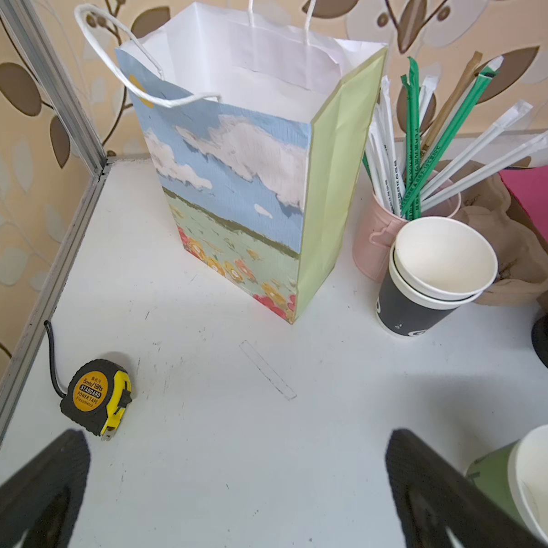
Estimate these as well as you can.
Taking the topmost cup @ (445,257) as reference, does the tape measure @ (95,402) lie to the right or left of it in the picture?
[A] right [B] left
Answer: B
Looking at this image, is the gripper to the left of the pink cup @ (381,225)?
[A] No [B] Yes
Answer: B
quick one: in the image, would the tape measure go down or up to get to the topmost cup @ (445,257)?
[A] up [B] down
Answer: A
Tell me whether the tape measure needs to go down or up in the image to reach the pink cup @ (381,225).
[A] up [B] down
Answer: A
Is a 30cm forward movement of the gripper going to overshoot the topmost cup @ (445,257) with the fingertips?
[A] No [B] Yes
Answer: B
